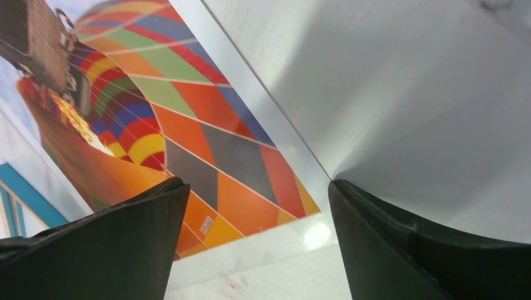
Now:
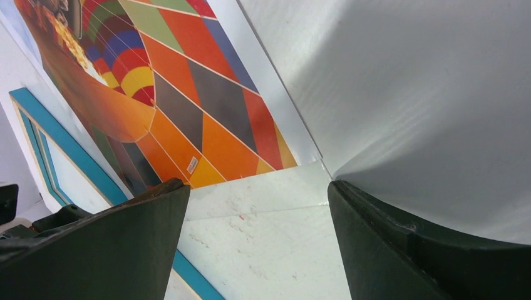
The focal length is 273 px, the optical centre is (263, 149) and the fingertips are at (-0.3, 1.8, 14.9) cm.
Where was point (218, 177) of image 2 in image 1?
[236, 233]
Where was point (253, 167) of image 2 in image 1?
[273, 218]
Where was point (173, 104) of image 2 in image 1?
[186, 166]
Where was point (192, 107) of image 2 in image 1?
[206, 168]
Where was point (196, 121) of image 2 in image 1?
[211, 180]
